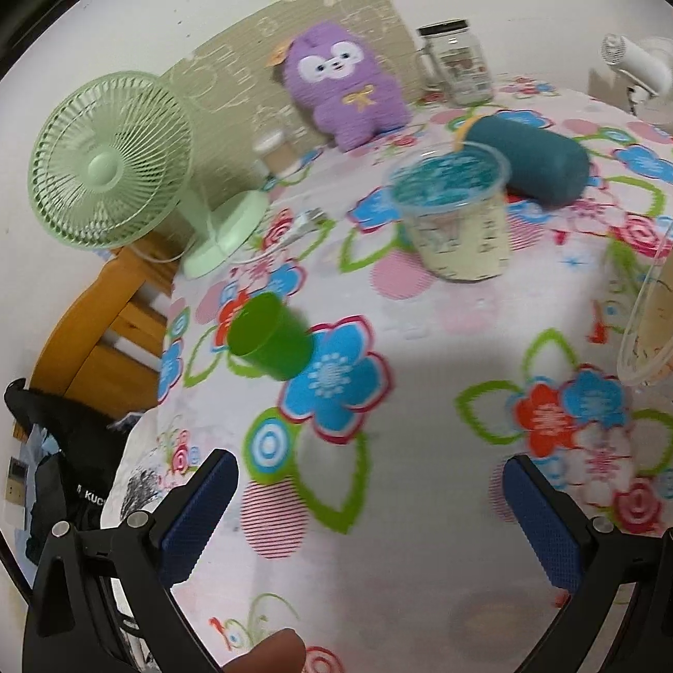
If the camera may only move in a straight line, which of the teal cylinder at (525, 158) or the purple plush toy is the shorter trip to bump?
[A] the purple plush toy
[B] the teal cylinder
[B]

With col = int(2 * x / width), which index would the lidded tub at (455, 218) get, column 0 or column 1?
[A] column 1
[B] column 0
[A]

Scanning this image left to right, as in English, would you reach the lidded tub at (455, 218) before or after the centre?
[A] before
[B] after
[B]

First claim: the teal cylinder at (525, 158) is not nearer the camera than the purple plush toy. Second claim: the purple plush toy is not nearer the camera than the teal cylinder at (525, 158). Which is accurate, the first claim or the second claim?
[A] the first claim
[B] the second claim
[B]

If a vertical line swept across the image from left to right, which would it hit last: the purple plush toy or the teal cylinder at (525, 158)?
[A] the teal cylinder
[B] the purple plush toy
[A]

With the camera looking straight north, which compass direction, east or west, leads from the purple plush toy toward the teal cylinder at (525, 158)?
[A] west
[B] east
[B]

